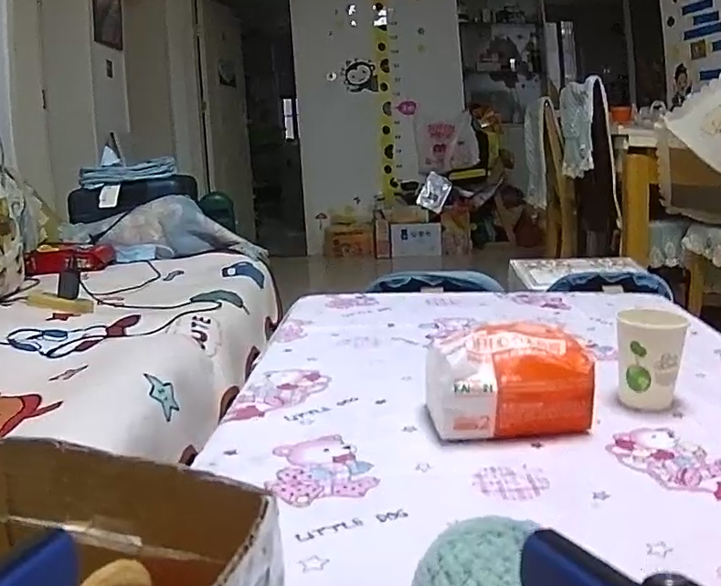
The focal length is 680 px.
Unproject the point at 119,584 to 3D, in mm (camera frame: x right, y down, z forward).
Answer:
(-79, 95, 200)

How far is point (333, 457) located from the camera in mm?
442

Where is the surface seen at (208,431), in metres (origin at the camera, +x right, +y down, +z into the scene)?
(-0.228, 0.207, 0.998)

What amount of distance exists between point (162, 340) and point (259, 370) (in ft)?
1.56

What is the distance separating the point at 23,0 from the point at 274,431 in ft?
8.42

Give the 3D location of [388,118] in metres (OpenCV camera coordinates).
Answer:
(0.165, -0.969, 3.714)

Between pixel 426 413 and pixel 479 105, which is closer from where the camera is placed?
pixel 426 413

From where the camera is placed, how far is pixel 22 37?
2337 millimetres

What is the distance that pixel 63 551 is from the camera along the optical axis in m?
0.11

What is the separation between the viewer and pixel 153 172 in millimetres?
1853

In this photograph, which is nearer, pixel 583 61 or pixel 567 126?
pixel 567 126

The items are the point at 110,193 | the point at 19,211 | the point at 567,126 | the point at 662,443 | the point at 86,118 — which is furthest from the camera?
the point at 86,118

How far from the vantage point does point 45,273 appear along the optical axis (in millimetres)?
1627

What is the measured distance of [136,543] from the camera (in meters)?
0.25

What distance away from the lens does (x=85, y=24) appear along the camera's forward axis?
2518mm

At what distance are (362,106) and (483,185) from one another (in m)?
0.79

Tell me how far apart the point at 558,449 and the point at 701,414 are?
131mm

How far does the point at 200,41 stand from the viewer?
369.5cm

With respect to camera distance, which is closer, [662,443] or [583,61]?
[662,443]

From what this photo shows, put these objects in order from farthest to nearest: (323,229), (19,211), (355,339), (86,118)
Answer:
(323,229), (86,118), (19,211), (355,339)

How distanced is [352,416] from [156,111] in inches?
128.69

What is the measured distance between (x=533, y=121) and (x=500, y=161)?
1.27 metres

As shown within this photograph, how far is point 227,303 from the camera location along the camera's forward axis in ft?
4.33
